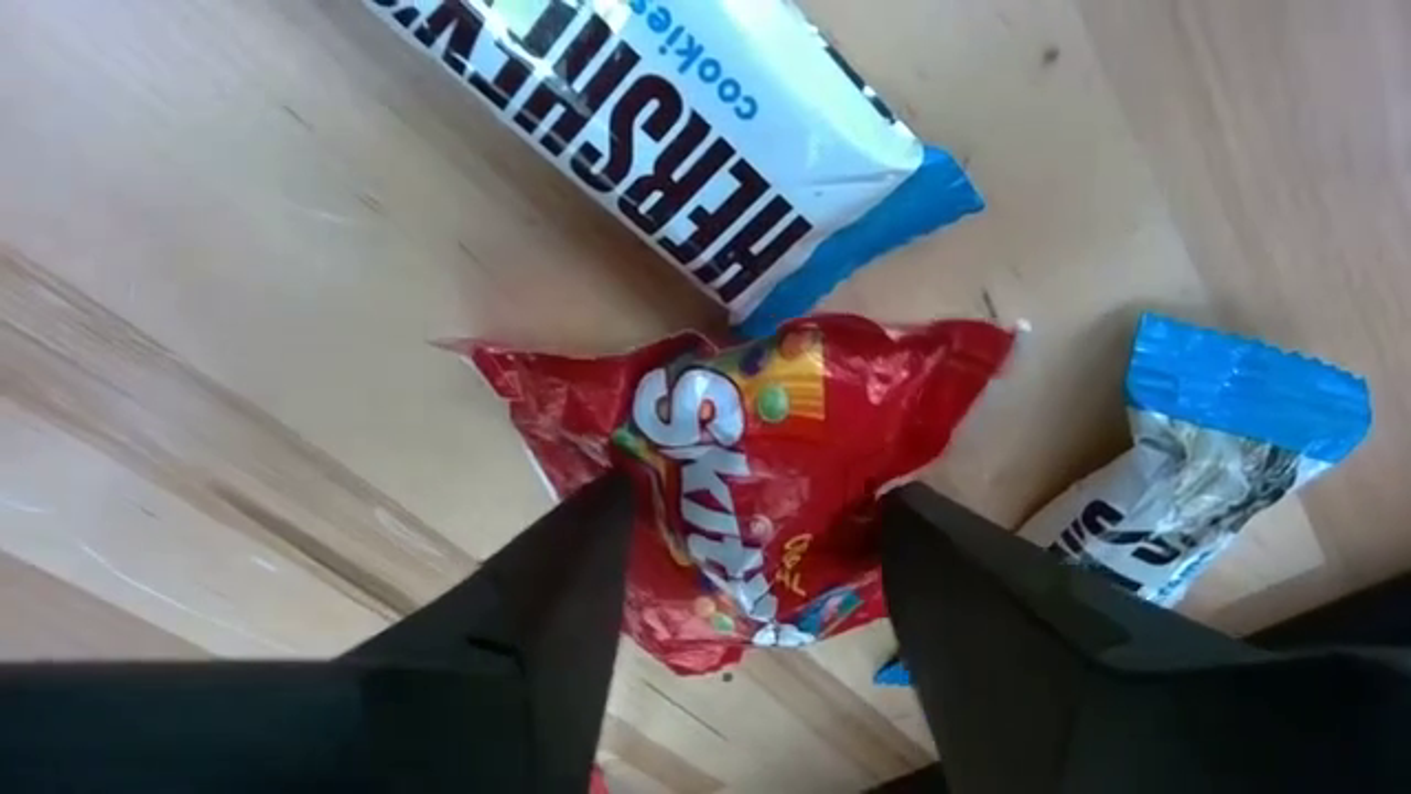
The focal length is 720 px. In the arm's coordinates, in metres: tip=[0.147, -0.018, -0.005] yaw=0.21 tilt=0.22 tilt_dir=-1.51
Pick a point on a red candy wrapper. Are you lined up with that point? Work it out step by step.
Red candy wrapper: pixel (761, 433)
Going straight down, the gripper lands at: (770, 513)
Error right in the picture ≈ -0.003 m
Error up in the picture ≈ 0.026 m
Picture right, in the arm's axes = (cos(yaw), sin(yaw)) = (cos(0.21), sin(0.21)) = (0.978, 0.208)
Picture up, in the arm's axes = (-sin(yaw), cos(yaw)) = (-0.208, 0.978)
Move = error right · picture right + error up · picture up = -0.003 · (0.978, 0.208) + 0.026 · (-0.208, 0.978) = (-0.008, 0.025) m
Goal = tip + move = (0.147, -0.018) + (-0.008, 0.025) = (0.139, 0.007) m
Length of the move = √((-0.008)² + 0.025²) = 0.026 m
Lined up (within 0.02 m)? 0.026 ≥ 0.02, so no
